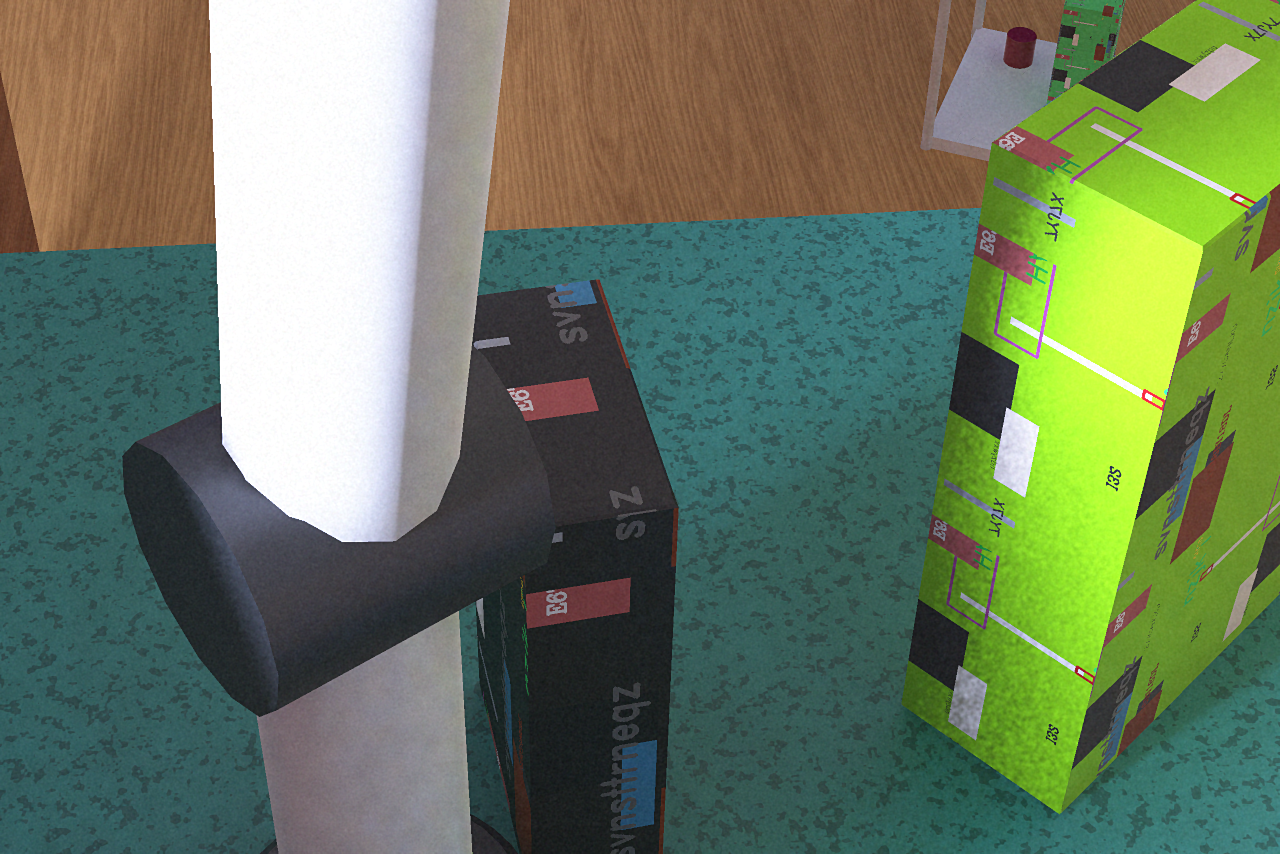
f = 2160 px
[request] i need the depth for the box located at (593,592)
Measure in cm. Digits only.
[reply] 54.0
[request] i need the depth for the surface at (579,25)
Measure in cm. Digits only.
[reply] 266.2
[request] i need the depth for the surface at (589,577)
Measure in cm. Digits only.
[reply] 53.5
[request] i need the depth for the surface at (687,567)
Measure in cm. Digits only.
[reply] 73.1
